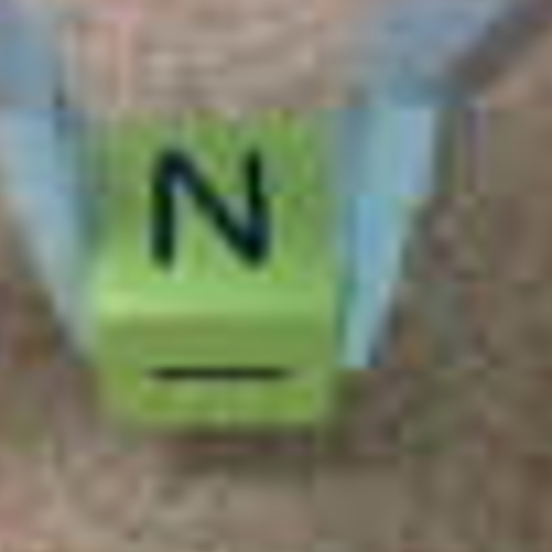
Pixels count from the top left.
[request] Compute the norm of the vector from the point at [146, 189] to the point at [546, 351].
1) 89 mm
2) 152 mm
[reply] 1
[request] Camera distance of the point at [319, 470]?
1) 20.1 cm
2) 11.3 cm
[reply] 1
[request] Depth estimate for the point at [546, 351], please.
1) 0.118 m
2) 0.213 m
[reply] 2
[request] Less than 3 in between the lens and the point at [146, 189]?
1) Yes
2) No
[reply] 2
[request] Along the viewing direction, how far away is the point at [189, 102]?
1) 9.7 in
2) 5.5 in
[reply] 1
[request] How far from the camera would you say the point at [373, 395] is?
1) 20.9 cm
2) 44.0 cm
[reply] 1
